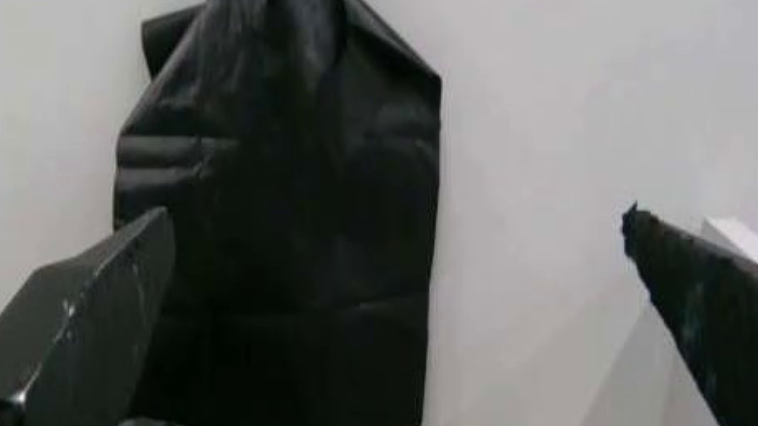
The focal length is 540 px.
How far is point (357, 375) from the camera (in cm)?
53.4
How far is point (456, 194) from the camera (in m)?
0.52
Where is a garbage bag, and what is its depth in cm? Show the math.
Position in the image: (283, 129)
Endpoints: (119, 137), (437, 160)
Span in pixels = sqrt((437 - 119)^2 + (160 - 137)^2) = 319 px
Physical span: about 29.4 cm
Depth = focal length * physical span / span in pixels = 540 * 29.4 / 319 = 49.8 cm
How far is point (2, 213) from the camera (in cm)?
57.6
